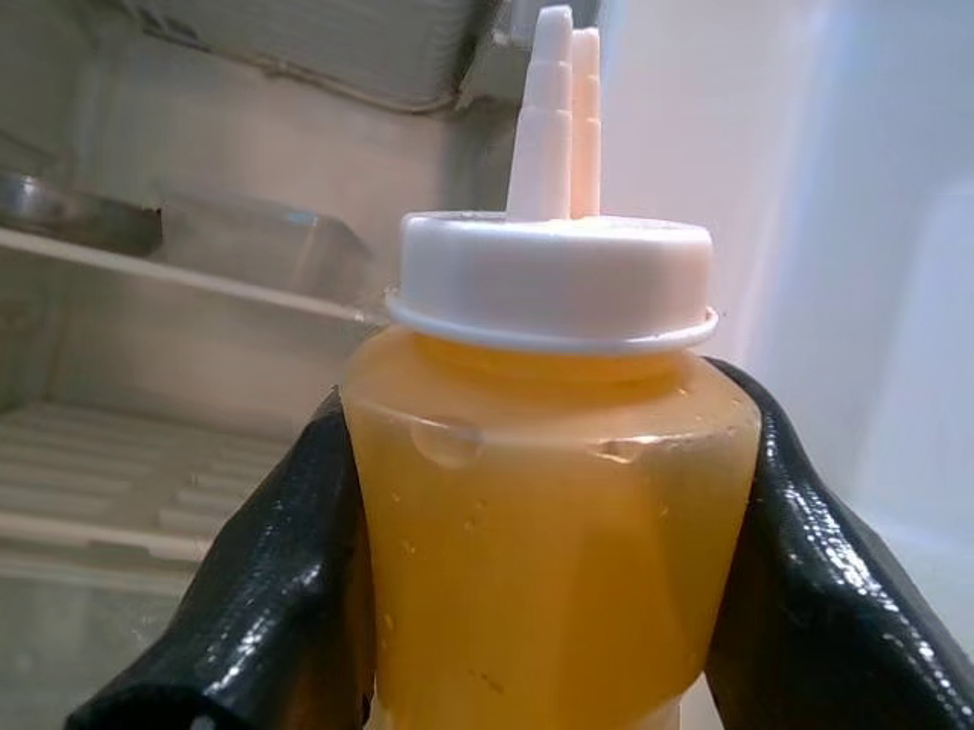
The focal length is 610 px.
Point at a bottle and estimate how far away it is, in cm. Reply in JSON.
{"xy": [556, 460], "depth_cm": 5.5}
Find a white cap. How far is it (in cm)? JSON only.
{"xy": [528, 277], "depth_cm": 5.7}
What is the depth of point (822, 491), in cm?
6.1
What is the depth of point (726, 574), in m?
0.064
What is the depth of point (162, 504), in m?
0.374
